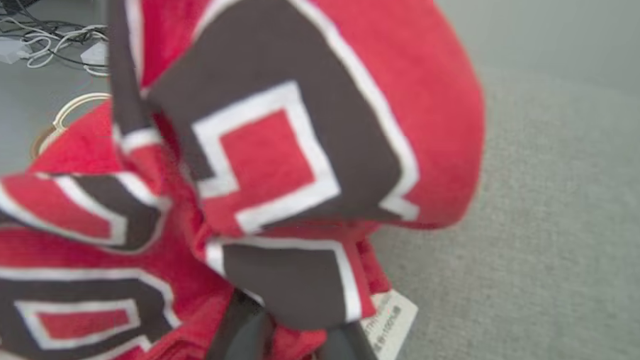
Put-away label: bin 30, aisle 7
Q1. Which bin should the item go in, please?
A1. Bin 30

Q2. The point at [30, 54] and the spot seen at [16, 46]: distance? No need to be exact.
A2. 4in

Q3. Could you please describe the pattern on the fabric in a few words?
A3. Dark angular shapes with white outlines

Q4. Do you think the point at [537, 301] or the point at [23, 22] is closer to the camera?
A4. The point at [537, 301]

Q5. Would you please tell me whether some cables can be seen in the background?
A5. Yes, there are some cables at the top left.

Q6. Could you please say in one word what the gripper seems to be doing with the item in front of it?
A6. Grasping

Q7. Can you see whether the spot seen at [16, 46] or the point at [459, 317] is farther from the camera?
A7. The spot seen at [16, 46]

